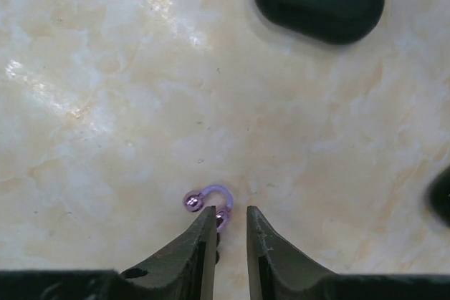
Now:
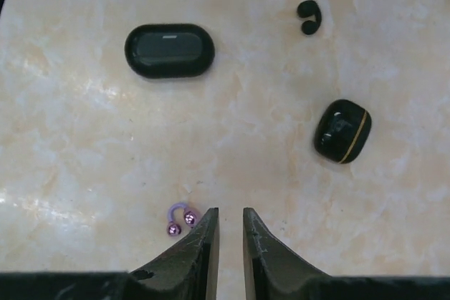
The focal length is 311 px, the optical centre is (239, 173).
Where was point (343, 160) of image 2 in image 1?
out of view
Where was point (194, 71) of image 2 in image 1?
[339, 38]
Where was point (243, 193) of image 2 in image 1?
[317, 218]
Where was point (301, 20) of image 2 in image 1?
out of view
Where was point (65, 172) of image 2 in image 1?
[104, 107]
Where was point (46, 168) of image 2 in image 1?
[82, 92]
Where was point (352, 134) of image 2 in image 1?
out of view
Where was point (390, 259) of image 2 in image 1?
out of view
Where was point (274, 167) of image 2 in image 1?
[368, 201]
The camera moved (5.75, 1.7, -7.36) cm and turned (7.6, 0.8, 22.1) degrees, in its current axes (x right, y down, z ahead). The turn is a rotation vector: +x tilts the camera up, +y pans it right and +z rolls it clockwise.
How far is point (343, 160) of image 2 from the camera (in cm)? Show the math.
In image 1: out of view, so can't triangulate
Estimated depth ≈ 27.0 cm
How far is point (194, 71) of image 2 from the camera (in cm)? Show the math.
In image 1: (339, 38)
Lens distortion: small
Without the rotation = (339, 38) rotated by (-7.6, -0.8, -22.1) degrees = (282, 59)
Disparity in x = 282 − 194 = 88 px
Pixels from centre = 282 − 239 = 43 px
Depth = (focal length × move right − pixels from centre × move ahead) / disparity = (311 × 5.75 − 43 × (-7.36)) / 88 = (1788.25 − (-316.48)) / 88 = 2104.73 / 88 = 23.9 cm
